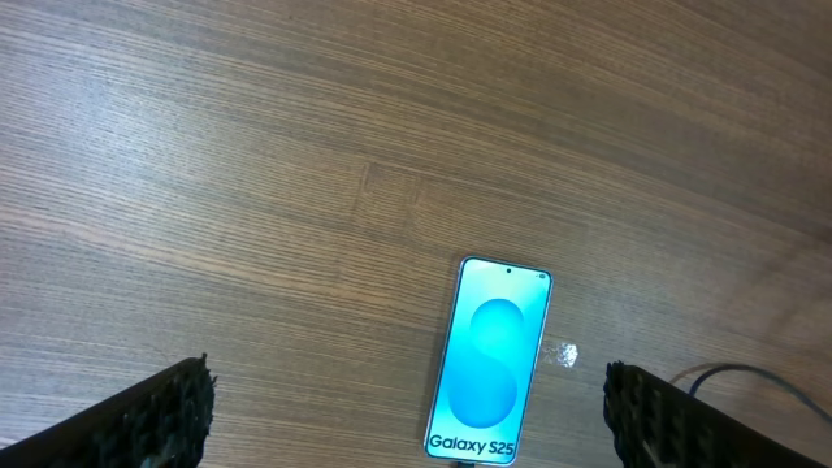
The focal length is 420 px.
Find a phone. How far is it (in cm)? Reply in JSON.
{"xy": [503, 290], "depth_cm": 30.1}
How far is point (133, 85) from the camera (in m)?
0.258
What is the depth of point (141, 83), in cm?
25.9
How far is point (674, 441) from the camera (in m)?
0.075
